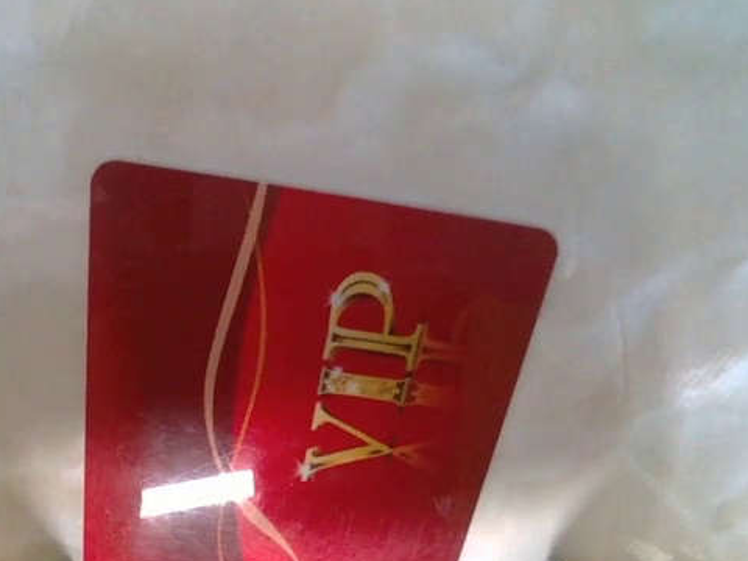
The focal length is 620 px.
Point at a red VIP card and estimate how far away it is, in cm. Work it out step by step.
Pixel: (307, 356)
Opposite edges: (86, 428), (481, 485)
Apparent size = √((481 − 86)² + (485 − 428)²) = 399 px
True size ≈ 5.4 cm
Distance from the camera = focal length × true size ÷ apparent size = 620 × 5.4 ÷ 399 = 8.4 cm
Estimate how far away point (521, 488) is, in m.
0.086
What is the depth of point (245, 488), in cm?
8.4
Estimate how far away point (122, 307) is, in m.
0.073
